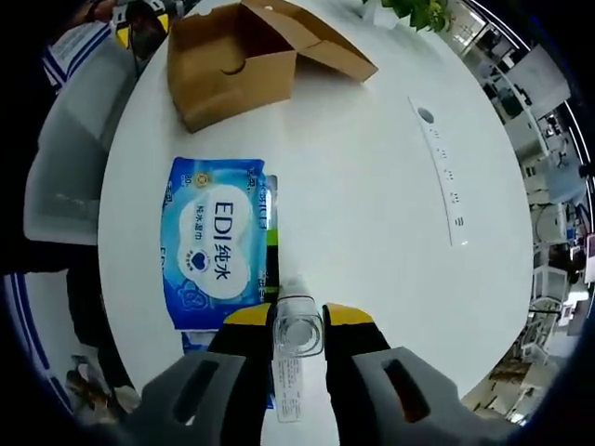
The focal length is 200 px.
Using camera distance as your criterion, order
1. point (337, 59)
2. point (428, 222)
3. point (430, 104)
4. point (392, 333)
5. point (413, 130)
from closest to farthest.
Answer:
point (337, 59)
point (392, 333)
point (428, 222)
point (413, 130)
point (430, 104)

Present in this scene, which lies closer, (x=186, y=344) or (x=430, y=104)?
(x=186, y=344)

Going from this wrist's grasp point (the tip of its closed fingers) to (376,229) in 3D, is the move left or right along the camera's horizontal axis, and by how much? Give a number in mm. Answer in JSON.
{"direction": "right", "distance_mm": 88}

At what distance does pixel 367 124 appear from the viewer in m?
0.260

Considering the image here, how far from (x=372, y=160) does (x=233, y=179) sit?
184mm

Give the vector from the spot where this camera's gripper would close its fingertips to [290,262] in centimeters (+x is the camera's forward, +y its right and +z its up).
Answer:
(9.0, -2.0, 0.8)

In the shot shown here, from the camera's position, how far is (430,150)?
0.269 meters

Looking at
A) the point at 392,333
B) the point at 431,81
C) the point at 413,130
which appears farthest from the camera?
the point at 431,81

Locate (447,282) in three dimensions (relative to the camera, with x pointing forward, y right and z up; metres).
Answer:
(0.234, 0.237, -0.100)

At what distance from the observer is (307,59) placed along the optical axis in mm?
276

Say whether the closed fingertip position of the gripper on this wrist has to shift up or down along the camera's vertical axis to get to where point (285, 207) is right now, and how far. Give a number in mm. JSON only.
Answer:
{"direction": "up", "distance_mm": 70}

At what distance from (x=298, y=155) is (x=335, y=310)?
0.638 feet

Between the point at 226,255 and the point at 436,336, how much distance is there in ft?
1.102

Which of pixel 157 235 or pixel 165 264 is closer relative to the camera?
pixel 165 264

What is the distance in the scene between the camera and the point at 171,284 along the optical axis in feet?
0.520

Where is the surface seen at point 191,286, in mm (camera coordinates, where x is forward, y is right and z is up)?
(164, -104, -65)

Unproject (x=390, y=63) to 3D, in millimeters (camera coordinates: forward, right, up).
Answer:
(307, 214, 363)

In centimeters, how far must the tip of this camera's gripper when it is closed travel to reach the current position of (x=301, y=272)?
9.0

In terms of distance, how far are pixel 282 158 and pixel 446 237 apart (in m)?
0.275

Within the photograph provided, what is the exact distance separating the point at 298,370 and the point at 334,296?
0.098 metres

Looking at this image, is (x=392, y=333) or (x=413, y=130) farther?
(x=413, y=130)

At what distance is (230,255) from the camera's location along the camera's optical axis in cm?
17.6

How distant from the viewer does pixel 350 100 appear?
0.265m

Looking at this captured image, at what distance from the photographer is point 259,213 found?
7.32 inches

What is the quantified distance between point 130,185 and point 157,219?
0.273 ft

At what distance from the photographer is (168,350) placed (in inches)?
7.05

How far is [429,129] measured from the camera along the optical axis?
278 millimetres
